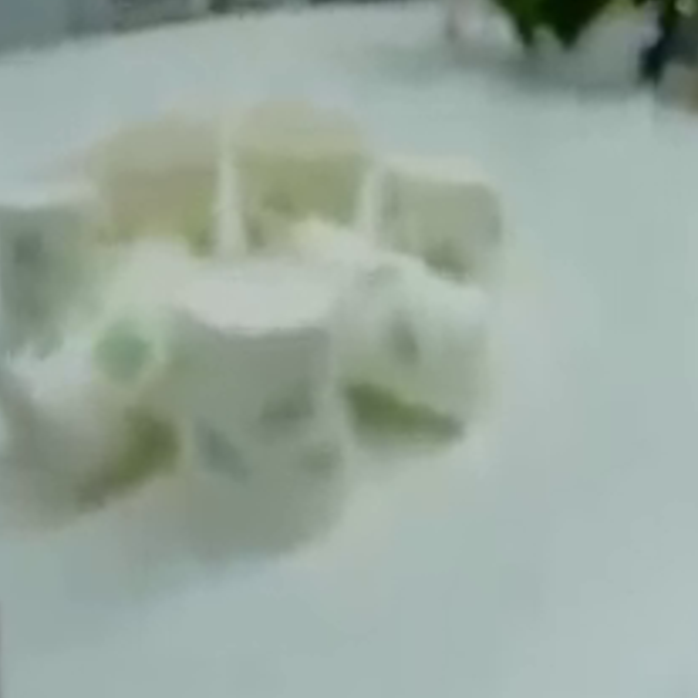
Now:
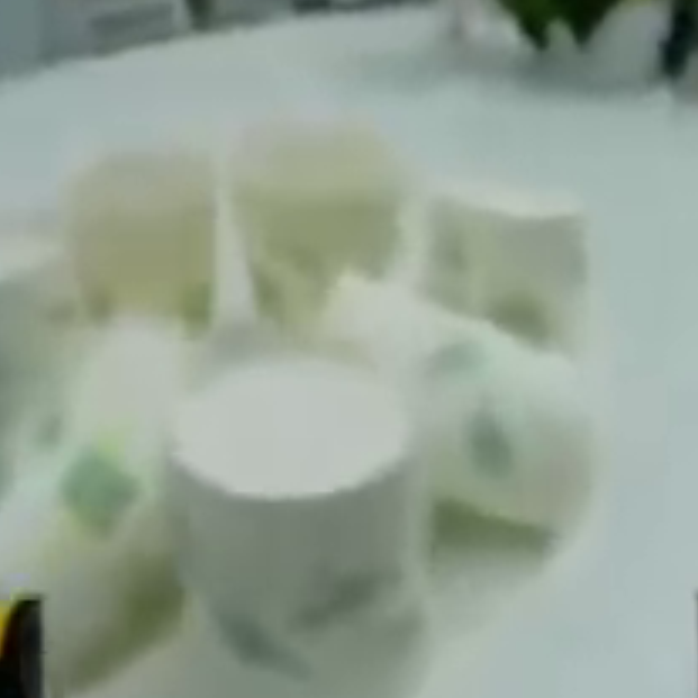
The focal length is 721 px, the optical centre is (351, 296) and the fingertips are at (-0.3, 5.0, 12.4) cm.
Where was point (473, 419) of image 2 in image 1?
[391, 321]
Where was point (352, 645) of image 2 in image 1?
[286, 462]
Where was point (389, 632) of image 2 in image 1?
[313, 459]
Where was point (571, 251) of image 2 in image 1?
[489, 213]
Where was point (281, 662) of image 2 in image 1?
[239, 466]
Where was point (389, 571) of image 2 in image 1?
[310, 404]
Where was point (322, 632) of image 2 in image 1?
[263, 439]
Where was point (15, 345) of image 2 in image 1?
[63, 253]
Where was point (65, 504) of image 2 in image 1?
[99, 360]
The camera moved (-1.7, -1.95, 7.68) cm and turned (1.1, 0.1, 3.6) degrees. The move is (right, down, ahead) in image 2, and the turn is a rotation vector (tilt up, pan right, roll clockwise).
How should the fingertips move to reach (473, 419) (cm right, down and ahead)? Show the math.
Same point in image 1: (391, 321)
Lens distortion: small
Corrected for the turn = (391, 321) rotated by (-1.1, -0.1, -3.6) degrees = (392, 332)
Parallax in y = 332 - 419 = -87 px
Pixels from centre = 332 - 296 = 36 px
Depth = (focal length * move down - pixels from centre * move ahead) / parallax = (721 * (-1.95) - 36 * 7.68) / (-87) = (-1405.95 - 276.48) / (-87) = -1682.43 / (-87) = 19.3 cm
Right of the camera = (x - centre x) * depth / focal length = (473 - 351) * 19.3 / 721 = 3.3 cm
Down from the camera = (y - centre y) * depth / focal length = (419 - 296) * 19.3 / 721 = 3.3 cm
Offset = (right, down, depth) - fingertips = (3.3, 3.3, 19.3) - (-0.3, 5.0, 12.4) = (3.6, -1.7, 6.9) cm
Between the fingers? no
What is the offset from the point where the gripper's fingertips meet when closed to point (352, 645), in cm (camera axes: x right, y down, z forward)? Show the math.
Same point in image 1: (286, 462)
Lens distortion: too large to triangulate
Estimated depth ~ 14.6 cm
Right of the camera ~ 0.0 cm
Down from the camera ~ 7.7 cm
Offset = (right, down, depth) - fingertips = (0.0, 7.7, 14.6) - (-0.3, 5.0, 12.4) = (0.3, 2.7, 2.2) cm
Between the fingers? no
